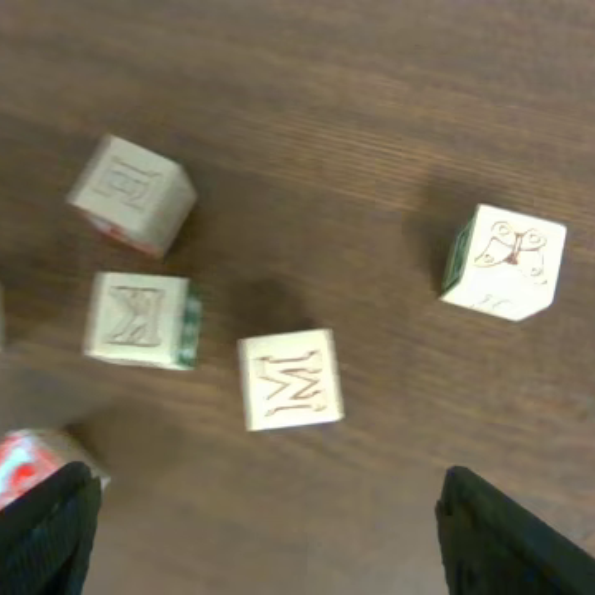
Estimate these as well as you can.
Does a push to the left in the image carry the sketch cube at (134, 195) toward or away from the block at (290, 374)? Away from.
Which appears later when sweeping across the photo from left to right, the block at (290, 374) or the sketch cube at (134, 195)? The block.
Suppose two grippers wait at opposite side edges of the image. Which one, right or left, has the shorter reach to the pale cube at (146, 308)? Left.
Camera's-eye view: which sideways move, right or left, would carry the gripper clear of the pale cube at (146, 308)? Right.
